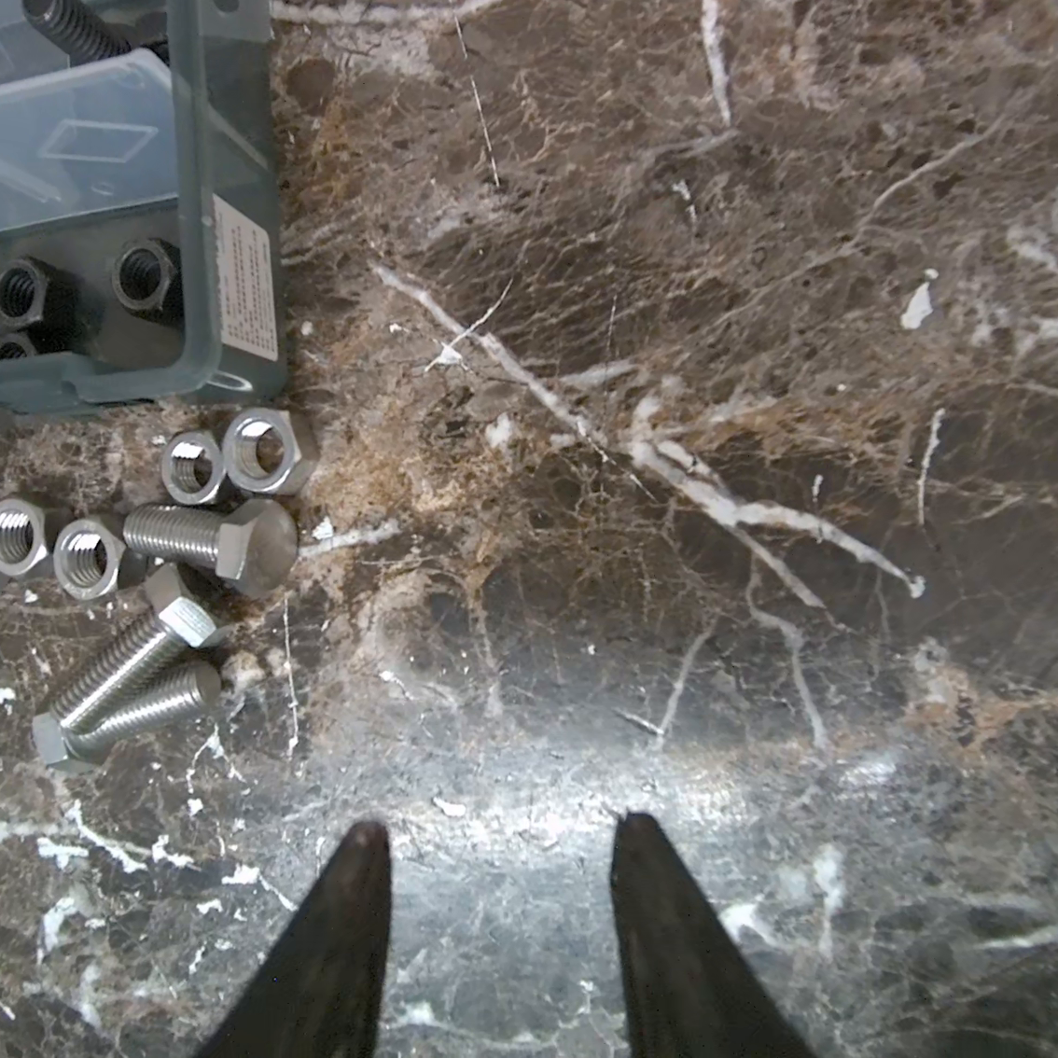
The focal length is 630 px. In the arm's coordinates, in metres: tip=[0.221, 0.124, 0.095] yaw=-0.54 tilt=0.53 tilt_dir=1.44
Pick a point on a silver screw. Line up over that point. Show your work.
Silver screw: at (141, 651)
Spot straight below the gripper: (568, 687)
Gap right in the image ≈ -0.119 m
Gap up in the image ≈ 0.009 m
Image right, in the arm's axes = (cos(yaw), sin(yaw)) = (cos(-0.54), sin(-0.54)) = (0.858, -0.514)
Image up, in the arm's axes = (-sin(yaw), cos(yaw)) = (0.514, 0.858)
Move = gap right × image right + gap up × image up = -0.119 × (0.858, -0.514) + 0.009 × (0.514, 0.858) = (-0.097, 0.069) m
Target = tip + move = (0.221, 0.124) + (-0.097, 0.069) = (0.124, 0.193) m
Distance to move = √((-0.097)² + 0.069²) = 0.119 m
Lined up already (within 0.02 m)? 0.119 ≥ 0.02, so no
